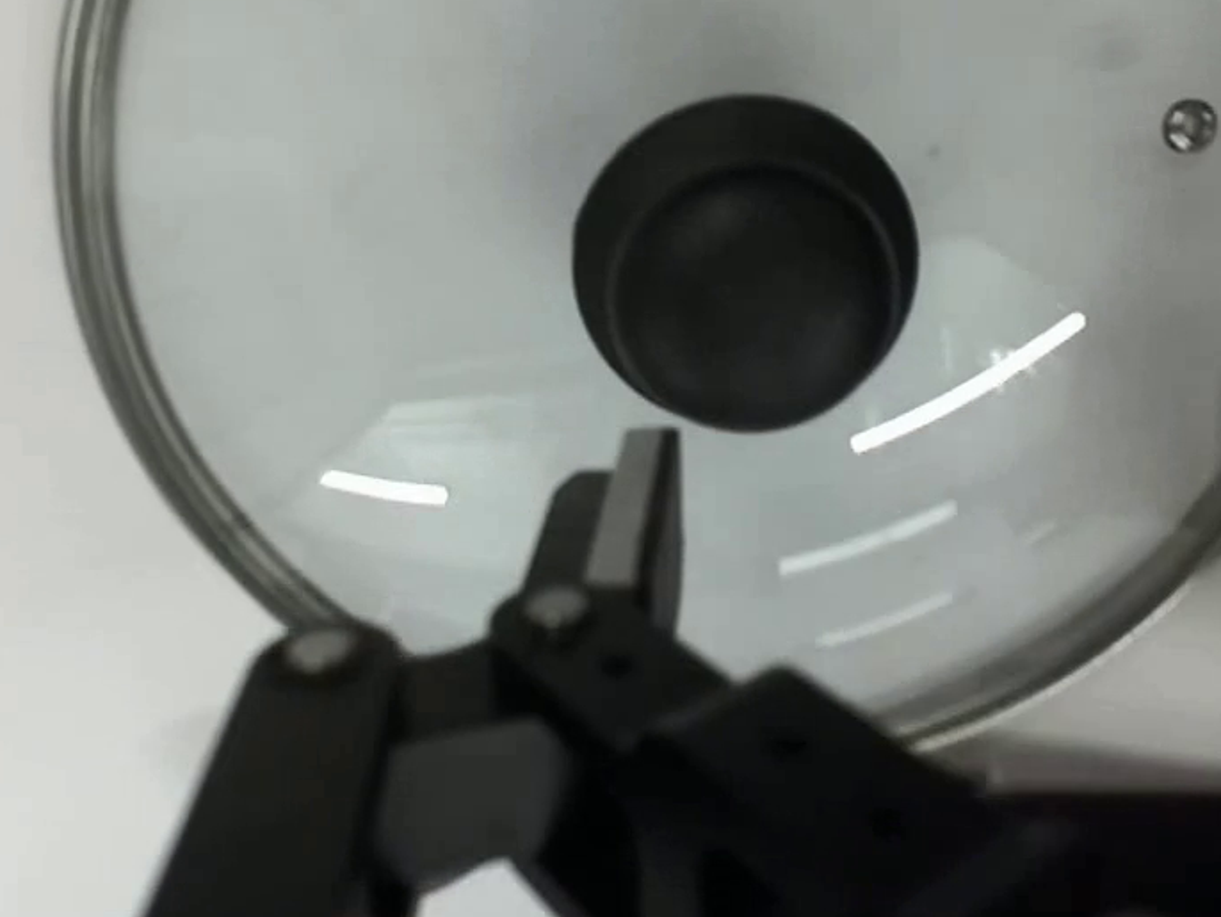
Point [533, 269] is 0.0 cm above the table.
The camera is 25.0 cm above the table.
